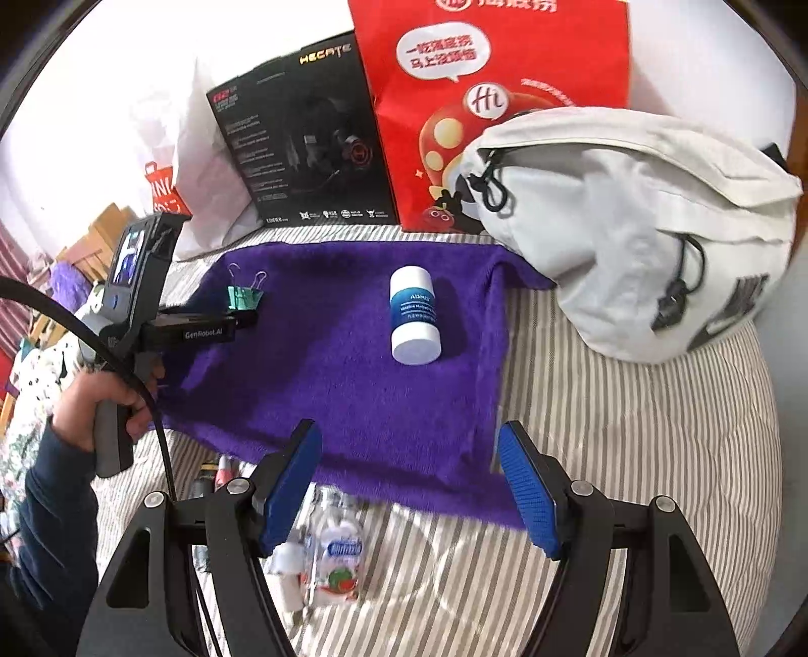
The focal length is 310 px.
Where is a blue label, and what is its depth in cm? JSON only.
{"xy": [414, 316], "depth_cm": 22.2}
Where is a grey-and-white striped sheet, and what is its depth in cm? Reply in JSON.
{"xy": [606, 480], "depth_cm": 16.9}
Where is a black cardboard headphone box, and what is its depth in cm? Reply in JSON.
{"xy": [303, 147], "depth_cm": 28.2}
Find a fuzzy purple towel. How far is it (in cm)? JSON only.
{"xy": [354, 364], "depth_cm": 24.8}
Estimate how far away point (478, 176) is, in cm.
20.3
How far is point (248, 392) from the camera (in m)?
0.248
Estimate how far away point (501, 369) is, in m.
0.196
